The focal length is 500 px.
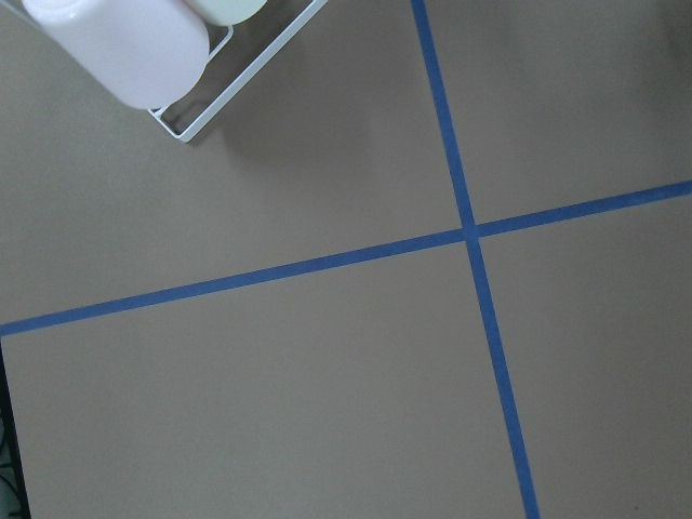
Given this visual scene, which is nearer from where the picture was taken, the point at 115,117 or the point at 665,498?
the point at 665,498

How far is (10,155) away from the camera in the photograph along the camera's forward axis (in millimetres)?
422

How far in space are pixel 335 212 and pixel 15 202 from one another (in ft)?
0.888

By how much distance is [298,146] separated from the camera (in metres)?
0.393

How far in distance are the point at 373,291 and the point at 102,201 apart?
23.3 cm

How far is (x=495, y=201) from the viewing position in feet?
1.229

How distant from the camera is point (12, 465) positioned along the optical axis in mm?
422

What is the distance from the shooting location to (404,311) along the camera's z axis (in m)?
0.380

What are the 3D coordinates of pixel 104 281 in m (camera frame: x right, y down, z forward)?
(-0.197, 0.016, 0.408)

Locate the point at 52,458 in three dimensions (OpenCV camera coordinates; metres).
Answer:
(-0.240, 0.161, 0.409)

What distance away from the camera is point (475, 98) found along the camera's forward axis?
0.378 m

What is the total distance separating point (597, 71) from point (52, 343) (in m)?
0.475

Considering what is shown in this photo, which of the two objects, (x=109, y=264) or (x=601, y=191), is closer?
(x=601, y=191)

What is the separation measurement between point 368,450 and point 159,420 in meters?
0.167

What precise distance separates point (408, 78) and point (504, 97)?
0.074 meters

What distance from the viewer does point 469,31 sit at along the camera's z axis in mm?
380

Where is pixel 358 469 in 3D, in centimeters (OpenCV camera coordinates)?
(0.9, 15.7, 38.1)

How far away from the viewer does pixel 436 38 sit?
38.3 cm

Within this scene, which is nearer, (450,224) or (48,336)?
(450,224)

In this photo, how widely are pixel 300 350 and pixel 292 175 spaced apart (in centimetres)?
13.6

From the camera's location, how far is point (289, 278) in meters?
0.391
